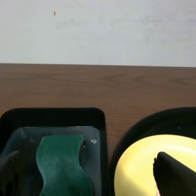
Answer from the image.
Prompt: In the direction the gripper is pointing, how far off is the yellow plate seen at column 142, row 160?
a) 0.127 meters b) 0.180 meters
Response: a)

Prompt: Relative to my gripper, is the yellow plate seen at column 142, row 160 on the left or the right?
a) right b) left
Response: a)

